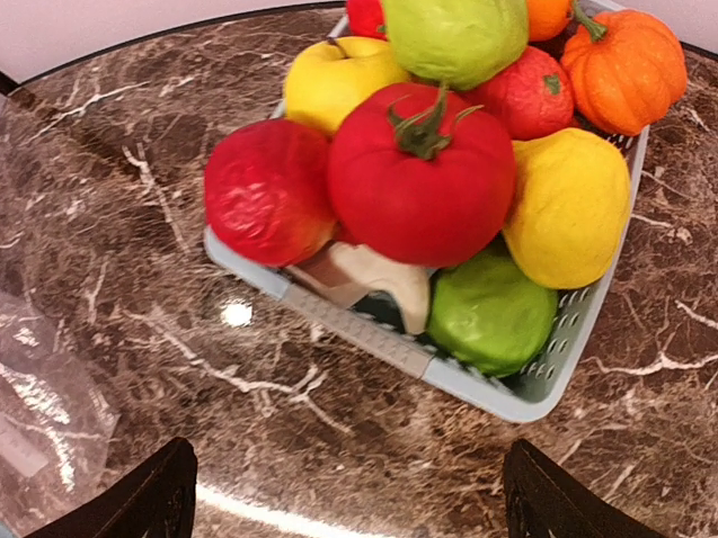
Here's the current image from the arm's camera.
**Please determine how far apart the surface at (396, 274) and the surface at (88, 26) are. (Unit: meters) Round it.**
Straight line: 0.57 m.

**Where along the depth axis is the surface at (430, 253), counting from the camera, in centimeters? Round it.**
It's about 14 cm away.

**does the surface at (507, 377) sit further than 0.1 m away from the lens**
yes

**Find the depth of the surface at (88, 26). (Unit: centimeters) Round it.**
The depth is 39 cm.

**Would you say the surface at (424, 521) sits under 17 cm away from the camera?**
no

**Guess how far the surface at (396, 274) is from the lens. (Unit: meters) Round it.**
Somewhere near 0.19 m.

